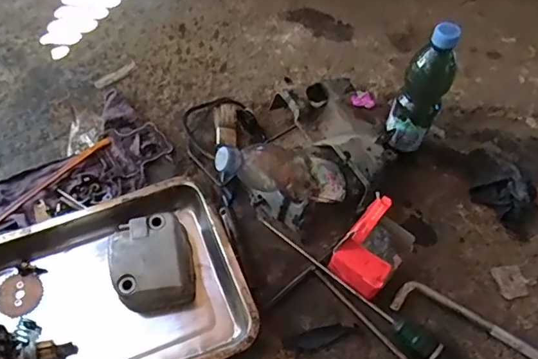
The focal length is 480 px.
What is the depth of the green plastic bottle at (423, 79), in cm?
69.9
